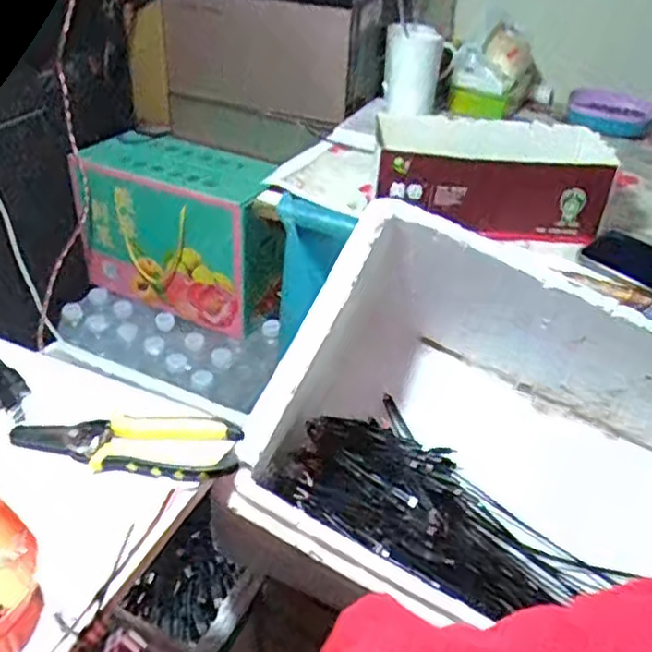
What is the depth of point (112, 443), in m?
0.51
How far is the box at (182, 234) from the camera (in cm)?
113.6
